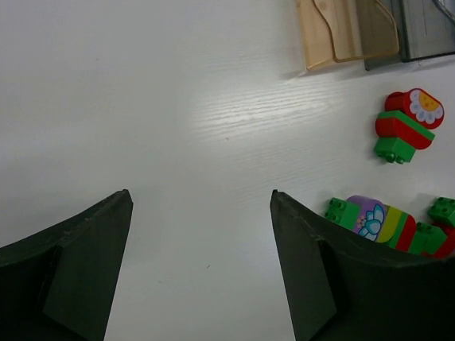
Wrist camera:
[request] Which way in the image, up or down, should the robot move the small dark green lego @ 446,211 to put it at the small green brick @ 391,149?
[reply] up
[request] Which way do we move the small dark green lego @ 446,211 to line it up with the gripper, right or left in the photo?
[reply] left
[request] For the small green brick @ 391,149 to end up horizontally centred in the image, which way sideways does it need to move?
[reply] left
